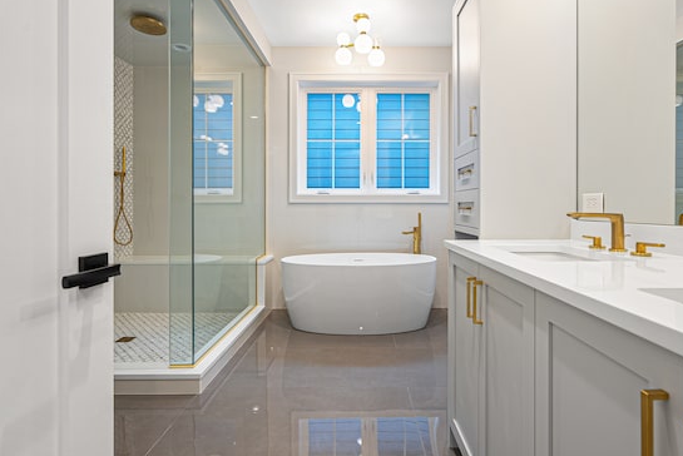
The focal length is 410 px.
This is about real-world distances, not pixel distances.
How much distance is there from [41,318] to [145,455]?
1.34 metres

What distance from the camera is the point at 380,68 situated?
13.1 feet

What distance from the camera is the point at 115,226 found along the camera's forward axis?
3267mm

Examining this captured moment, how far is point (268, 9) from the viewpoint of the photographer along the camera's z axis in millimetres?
3338

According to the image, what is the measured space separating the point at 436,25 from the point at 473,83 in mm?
1979

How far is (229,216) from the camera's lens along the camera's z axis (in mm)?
3093

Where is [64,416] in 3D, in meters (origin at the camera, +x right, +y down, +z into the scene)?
(-0.49, 0.33, 0.76)

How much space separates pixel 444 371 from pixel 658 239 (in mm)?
1535

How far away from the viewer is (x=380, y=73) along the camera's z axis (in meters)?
4.00

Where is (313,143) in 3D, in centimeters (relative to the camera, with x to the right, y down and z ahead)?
(-28, -87, 423)

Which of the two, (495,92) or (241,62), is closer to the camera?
(495,92)

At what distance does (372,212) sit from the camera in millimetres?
4090

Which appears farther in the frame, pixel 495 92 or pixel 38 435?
pixel 495 92

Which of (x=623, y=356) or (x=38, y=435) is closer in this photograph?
(x=623, y=356)

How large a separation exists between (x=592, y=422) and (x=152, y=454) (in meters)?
1.71

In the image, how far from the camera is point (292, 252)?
411 centimetres

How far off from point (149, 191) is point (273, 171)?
1.44 meters

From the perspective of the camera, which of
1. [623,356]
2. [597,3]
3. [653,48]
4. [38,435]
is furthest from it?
[597,3]

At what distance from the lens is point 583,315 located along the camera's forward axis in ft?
2.31

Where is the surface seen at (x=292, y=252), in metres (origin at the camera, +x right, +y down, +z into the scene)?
(-0.48, 0.24, 4.11)

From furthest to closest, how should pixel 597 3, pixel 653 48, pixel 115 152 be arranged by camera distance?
pixel 115 152
pixel 597 3
pixel 653 48

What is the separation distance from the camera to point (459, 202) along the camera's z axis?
2126 millimetres

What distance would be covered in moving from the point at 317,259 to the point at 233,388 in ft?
5.63
